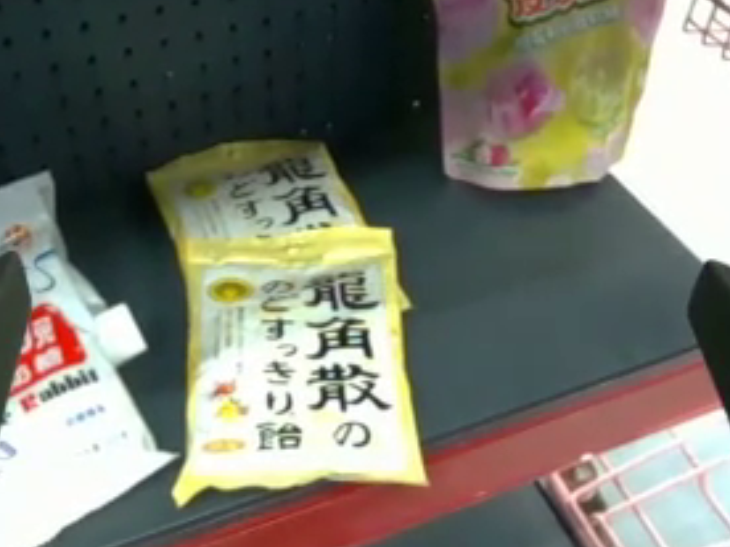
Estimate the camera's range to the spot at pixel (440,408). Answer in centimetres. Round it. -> 50 centimetres.
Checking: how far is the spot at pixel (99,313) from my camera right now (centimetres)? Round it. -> 53 centimetres.
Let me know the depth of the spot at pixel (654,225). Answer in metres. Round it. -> 0.63 metres.
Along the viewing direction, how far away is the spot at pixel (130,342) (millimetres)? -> 497 millimetres.
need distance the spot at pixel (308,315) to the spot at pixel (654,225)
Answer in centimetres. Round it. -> 27 centimetres.
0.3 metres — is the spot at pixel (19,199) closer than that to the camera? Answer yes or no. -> No.
